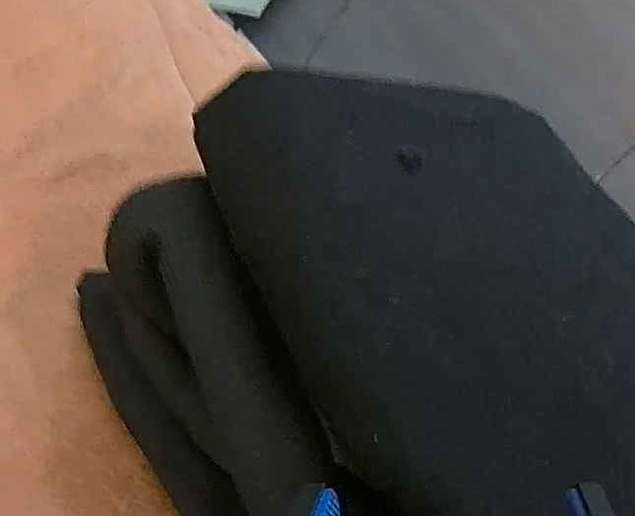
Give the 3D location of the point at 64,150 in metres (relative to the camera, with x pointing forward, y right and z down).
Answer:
(0.251, -0.114, -0.049)

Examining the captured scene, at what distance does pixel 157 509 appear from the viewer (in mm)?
165

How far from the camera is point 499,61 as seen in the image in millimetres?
1119

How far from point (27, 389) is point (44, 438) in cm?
1.7

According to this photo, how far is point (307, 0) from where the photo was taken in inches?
54.80

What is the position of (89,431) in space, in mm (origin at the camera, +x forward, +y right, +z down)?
(172, -72, 50)

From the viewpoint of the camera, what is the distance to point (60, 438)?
165 millimetres

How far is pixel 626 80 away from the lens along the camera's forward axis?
96.1 cm

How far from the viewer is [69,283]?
0.677 feet

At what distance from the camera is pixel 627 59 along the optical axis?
37.53 inches

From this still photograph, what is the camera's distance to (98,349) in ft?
0.620

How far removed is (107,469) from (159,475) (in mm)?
16

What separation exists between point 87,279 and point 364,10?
4.087ft

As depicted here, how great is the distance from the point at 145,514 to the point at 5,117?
18.8 centimetres

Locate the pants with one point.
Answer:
(491, 326)
